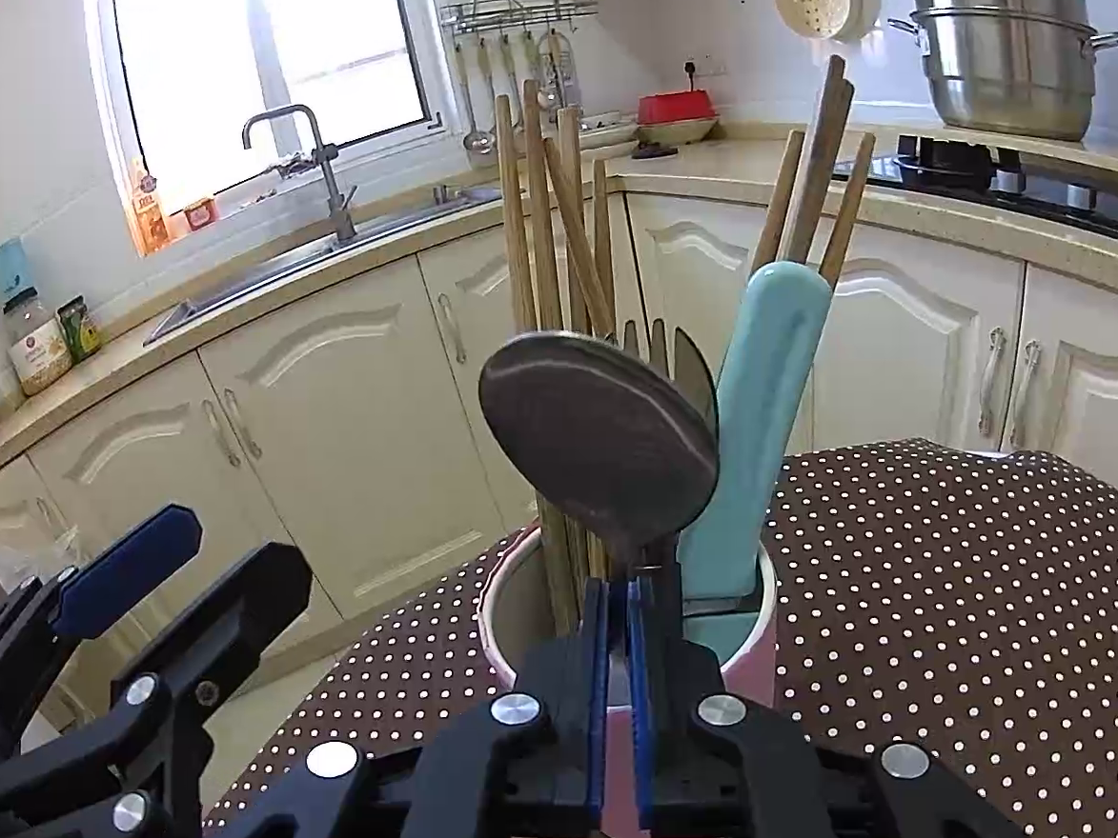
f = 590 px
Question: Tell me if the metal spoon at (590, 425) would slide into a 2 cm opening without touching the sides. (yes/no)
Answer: no

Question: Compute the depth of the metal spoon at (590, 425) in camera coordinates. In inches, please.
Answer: 4.4 in

